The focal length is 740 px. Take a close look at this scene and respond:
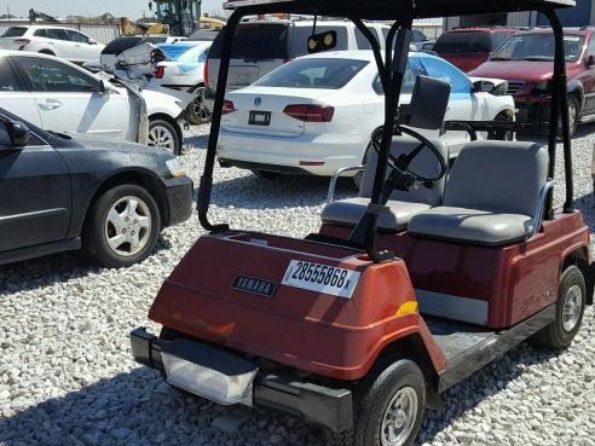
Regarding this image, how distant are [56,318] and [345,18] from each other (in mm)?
2638

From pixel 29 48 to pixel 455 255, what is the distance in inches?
909

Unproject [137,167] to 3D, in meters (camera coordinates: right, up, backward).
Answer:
(-1.25, 0.43, -5.81)

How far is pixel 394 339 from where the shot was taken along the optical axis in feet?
9.88

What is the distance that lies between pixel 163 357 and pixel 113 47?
13301 millimetres

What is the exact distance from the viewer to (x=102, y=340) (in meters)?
4.49

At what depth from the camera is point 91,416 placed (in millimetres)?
3643

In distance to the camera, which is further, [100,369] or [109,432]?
[100,369]

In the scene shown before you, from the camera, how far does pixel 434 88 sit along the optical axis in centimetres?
293

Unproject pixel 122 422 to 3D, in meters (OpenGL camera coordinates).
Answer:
(-0.85, -0.97, -3.59)

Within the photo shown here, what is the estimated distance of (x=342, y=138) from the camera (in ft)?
25.5

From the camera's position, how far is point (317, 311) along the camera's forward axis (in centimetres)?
297

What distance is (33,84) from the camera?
25.3 ft

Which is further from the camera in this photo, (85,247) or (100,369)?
(85,247)

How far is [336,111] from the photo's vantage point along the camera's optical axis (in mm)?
7700

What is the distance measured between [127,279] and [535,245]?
9.84 feet

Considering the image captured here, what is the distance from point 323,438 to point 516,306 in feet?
4.07

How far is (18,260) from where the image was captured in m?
5.10

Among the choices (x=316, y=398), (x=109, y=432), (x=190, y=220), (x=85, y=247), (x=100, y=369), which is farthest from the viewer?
(x=190, y=220)

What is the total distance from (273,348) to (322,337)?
8.8 inches

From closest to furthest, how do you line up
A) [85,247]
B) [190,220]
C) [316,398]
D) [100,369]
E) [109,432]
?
1. [316,398]
2. [109,432]
3. [100,369]
4. [85,247]
5. [190,220]

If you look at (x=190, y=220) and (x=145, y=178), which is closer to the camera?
(x=145, y=178)

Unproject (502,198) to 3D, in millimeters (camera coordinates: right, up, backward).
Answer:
(1191, 141, -4283)
